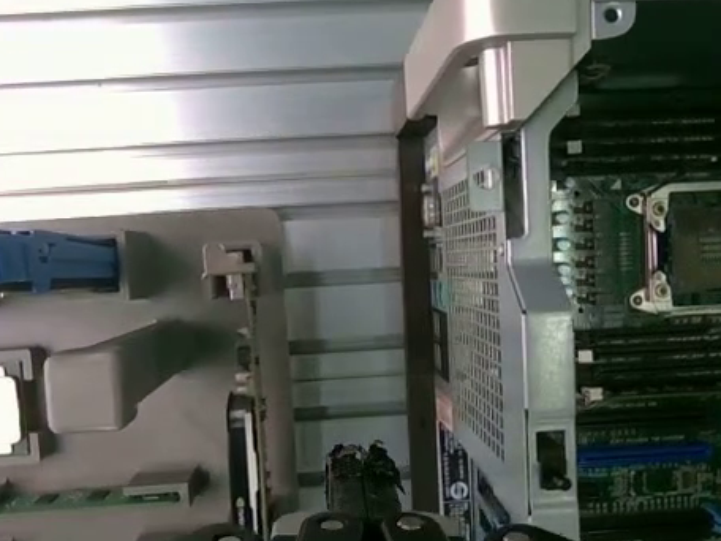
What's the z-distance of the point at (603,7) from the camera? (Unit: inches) 8.2 inches
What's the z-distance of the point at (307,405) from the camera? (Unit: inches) 14.5 inches
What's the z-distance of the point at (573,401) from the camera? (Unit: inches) 8.1 inches
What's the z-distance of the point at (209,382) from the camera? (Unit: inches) 14.2 inches
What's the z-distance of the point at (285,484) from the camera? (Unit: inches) 14.4 inches
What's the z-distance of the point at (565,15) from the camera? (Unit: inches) 8.1 inches
